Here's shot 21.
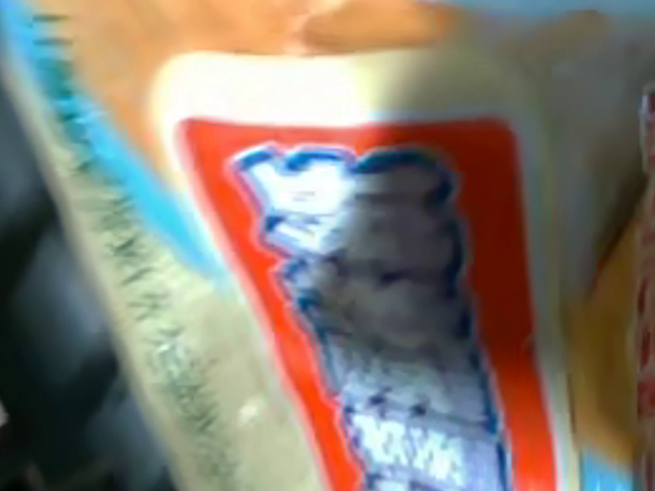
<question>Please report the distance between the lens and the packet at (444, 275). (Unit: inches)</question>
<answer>It's about 3.9 in away.</answer>
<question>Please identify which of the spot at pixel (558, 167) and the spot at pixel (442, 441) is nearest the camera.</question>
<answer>The spot at pixel (558, 167), I think.</answer>
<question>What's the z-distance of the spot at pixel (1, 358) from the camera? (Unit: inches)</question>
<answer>It's roughly 7.7 in from the lens.</answer>
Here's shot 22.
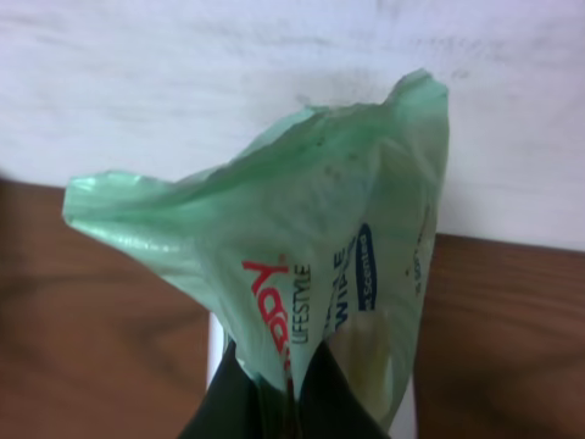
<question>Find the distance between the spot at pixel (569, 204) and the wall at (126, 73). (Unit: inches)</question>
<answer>Approximately 10.2 in.</answer>
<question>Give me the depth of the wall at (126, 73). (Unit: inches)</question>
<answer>About 7.9 in from the camera.</answer>
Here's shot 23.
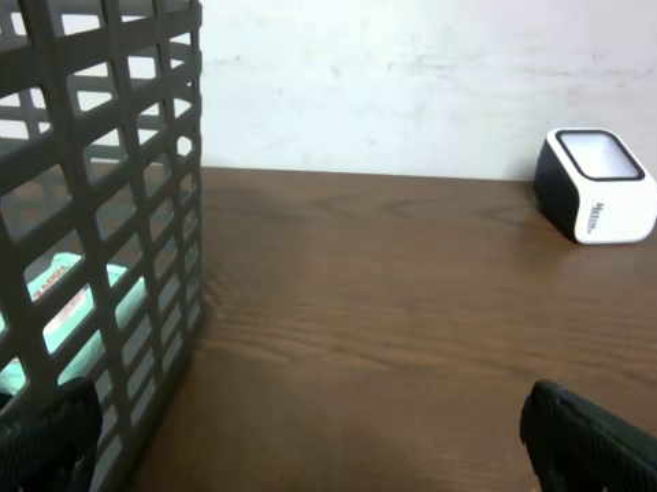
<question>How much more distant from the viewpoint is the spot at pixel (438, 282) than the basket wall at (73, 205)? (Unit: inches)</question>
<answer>The spot at pixel (438, 282) is 10.6 in farther back.</answer>
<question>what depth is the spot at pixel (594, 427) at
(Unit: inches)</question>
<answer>Maybe 2.9 in.</answer>
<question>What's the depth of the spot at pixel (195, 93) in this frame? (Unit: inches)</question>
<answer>The spot at pixel (195, 93) sits about 9.1 in away.</answer>
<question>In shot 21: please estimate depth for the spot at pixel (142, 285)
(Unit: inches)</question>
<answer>It's 5.2 in away.</answer>
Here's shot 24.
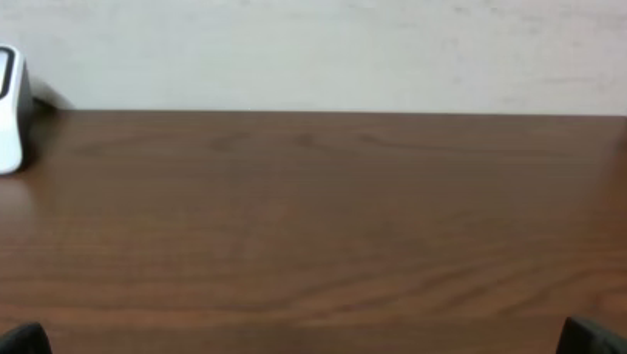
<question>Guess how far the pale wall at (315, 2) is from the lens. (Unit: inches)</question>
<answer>It's 21.9 in away.</answer>
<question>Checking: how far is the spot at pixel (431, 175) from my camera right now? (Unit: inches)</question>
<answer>Approximately 19.7 in.</answer>
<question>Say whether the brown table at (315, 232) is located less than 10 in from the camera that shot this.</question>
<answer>No</answer>
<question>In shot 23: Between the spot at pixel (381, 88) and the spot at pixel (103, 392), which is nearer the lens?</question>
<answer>The spot at pixel (103, 392) is the nearer one.</answer>
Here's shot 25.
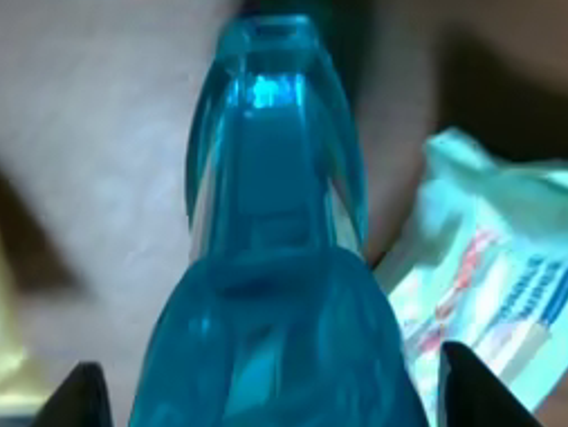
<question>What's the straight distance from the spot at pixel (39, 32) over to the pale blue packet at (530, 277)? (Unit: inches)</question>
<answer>I get 5.6 in.</answer>
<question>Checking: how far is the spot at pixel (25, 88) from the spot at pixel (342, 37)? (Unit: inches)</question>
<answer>Looks like 3.5 in.</answer>
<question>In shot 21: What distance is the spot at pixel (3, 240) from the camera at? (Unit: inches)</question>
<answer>Its depth is about 7.5 in.</answer>
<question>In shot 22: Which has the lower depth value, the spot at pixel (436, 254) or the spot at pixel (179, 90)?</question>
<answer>I'd say the spot at pixel (179, 90).</answer>
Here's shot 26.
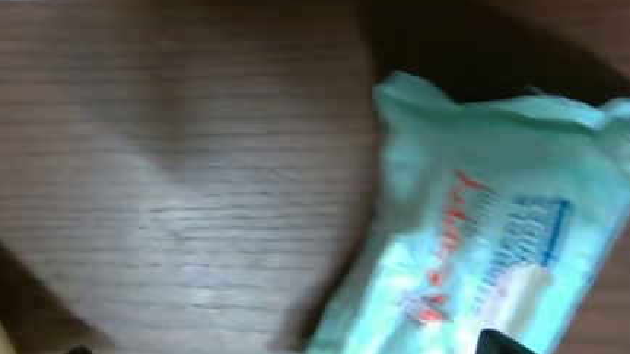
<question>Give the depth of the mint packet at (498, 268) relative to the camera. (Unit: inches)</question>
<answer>It's 4.7 in away.</answer>
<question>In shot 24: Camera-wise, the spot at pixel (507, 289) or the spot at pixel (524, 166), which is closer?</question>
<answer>The closer one is the spot at pixel (507, 289).</answer>
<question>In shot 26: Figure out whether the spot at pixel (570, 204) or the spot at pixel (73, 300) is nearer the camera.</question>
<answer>the spot at pixel (570, 204)</answer>
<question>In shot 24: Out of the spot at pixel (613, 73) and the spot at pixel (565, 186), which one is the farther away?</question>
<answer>The spot at pixel (613, 73) is the more distant one.</answer>
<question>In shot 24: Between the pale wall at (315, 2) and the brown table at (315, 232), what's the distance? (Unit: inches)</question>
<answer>The distance is about 11.1 in.</answer>
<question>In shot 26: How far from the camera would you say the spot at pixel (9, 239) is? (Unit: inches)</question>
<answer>Roughly 5.3 in.</answer>
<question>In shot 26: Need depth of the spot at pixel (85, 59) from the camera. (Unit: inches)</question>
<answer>About 4.7 in.</answer>
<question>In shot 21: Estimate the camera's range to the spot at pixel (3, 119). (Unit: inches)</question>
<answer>Somewhere near 7.1 in.</answer>
